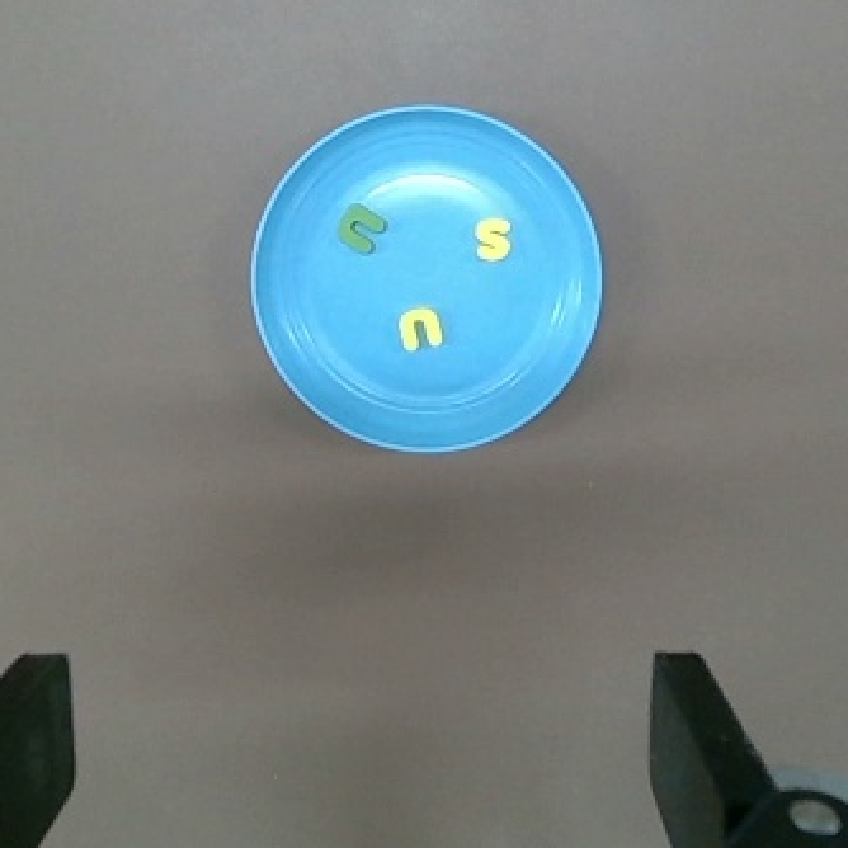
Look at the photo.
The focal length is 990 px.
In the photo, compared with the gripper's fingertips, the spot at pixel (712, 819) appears lower.
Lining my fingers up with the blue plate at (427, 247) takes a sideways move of 10 millimetres to the right.
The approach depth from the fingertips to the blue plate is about 412 millimetres.
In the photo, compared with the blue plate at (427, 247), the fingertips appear lower.
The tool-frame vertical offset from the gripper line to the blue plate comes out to 59 millimetres up.
